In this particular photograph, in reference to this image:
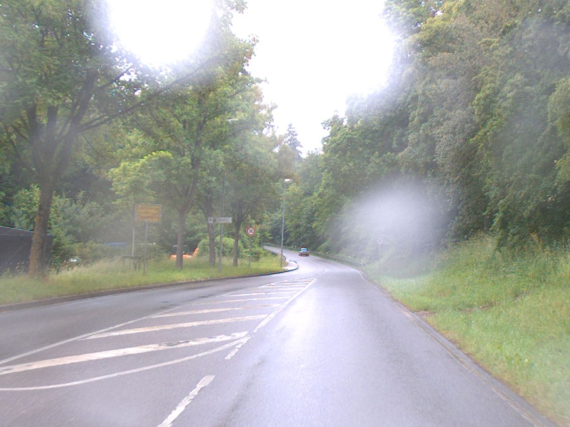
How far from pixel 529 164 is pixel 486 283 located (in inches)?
158

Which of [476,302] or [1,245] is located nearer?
[476,302]

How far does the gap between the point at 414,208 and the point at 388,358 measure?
2352 inches

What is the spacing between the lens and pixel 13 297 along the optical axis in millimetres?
20042

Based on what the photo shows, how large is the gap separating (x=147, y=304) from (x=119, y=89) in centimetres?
908

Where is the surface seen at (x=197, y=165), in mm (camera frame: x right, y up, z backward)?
(-4770, 2462, -46172)

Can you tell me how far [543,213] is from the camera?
25226mm

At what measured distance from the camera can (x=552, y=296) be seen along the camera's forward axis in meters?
18.6

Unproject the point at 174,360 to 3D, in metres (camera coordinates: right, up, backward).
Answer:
(-1.45, -1.84, -11.00)

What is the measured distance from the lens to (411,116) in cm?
5471

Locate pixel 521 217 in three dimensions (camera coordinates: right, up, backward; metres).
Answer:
(7.47, -0.10, -26.00)

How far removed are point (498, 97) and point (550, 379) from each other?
66.4 feet

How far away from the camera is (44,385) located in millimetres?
8929

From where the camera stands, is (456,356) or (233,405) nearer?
(233,405)

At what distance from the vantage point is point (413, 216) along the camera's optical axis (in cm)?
6934

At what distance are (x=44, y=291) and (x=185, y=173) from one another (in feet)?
74.9

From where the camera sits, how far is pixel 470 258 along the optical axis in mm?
35141

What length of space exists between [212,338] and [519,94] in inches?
586

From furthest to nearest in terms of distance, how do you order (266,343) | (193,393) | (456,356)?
1. (266,343)
2. (456,356)
3. (193,393)

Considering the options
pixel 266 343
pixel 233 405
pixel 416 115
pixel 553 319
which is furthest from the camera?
pixel 416 115

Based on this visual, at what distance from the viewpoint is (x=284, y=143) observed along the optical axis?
64995 millimetres

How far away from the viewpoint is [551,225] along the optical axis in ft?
85.7

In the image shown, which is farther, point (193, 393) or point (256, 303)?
point (256, 303)
